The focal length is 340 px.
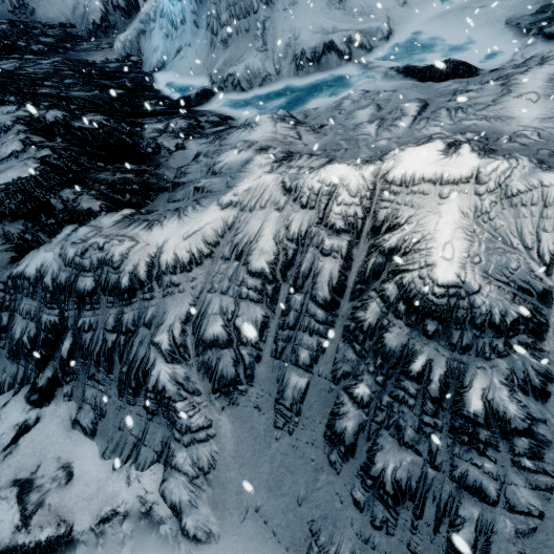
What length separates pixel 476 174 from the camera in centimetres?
288

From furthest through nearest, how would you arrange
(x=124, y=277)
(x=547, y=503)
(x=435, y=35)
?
(x=435, y=35), (x=124, y=277), (x=547, y=503)

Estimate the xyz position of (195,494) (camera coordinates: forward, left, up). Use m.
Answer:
(3.54, 0.80, -2.17)

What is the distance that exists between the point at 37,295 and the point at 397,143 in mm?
5510

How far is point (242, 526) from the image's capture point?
3338 mm

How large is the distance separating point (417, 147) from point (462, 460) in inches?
110

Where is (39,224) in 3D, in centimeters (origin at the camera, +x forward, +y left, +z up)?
(590, 400, 92)

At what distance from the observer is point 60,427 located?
4.58 m

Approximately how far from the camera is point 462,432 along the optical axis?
248 cm

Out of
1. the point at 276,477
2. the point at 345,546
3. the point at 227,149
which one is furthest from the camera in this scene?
the point at 227,149

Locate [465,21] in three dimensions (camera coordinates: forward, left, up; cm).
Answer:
(760, -460, 624)

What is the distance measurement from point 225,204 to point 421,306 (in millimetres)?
2740

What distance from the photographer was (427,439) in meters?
2.63

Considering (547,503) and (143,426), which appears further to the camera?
(143,426)

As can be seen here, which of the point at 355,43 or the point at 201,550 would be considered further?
the point at 355,43

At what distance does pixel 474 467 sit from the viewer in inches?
95.9

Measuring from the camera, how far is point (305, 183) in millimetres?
3738

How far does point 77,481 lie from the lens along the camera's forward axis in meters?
4.14

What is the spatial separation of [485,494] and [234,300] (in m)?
2.75

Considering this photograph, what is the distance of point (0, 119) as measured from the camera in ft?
20.8

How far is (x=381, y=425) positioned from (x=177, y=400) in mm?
2161

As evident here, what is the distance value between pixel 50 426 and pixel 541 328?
18.3ft

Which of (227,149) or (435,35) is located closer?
(227,149)
